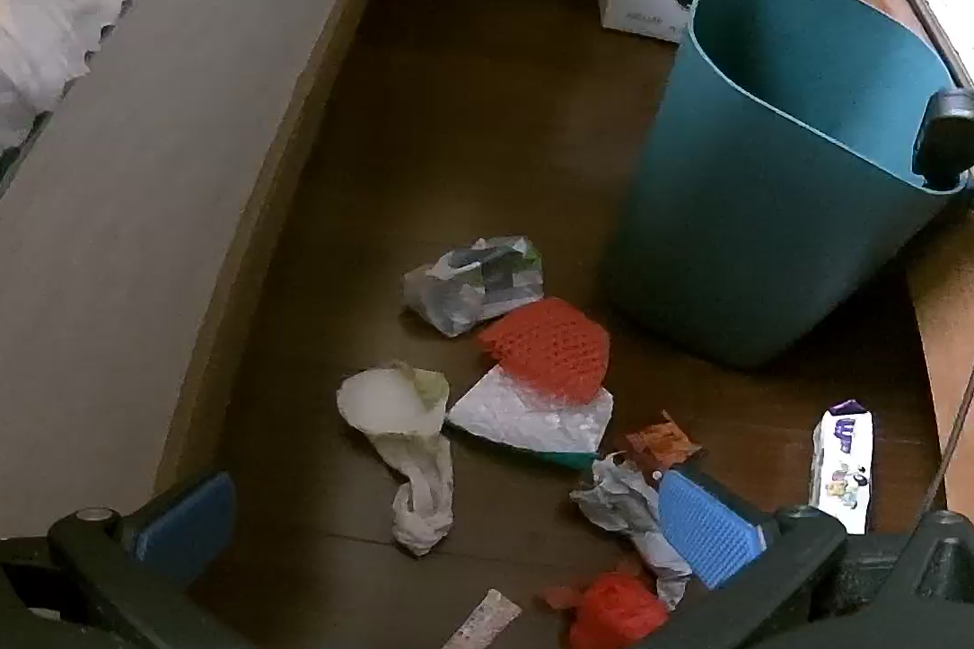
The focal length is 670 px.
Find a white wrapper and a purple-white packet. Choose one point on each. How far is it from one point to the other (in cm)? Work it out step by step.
White wrapper: pixel (537, 418), depth ≈ 52.4 cm
Purple-white packet: pixel (846, 459), depth ≈ 47.7 cm
Gap in the image plane ≈ 26.5 cm
Depth gap = 52.4 - 47.7 = 4.7 cm
Distance = sqrt(gap in the image plane^2 + depth gap^2) = sqrt(26.5^2 + 4.7^2) = 26.9 cm
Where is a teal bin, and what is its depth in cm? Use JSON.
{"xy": [770, 162], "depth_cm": 37.1}
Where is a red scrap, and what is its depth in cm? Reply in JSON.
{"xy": [613, 616], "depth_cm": 41.7}
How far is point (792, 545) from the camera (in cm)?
8.1
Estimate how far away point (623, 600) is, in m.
0.424
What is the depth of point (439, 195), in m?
0.634
